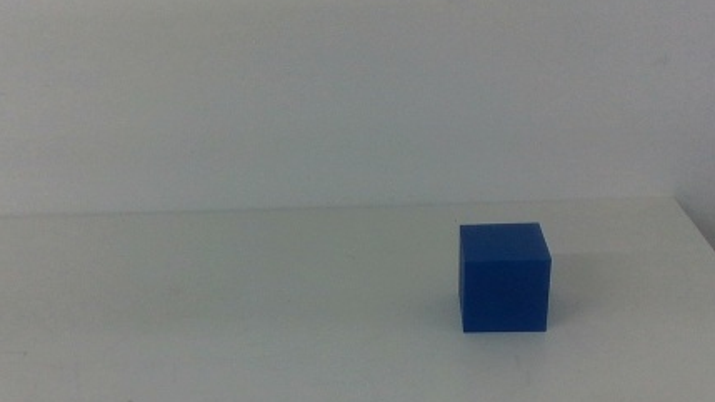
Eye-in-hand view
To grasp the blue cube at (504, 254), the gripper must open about 5.1 cm.
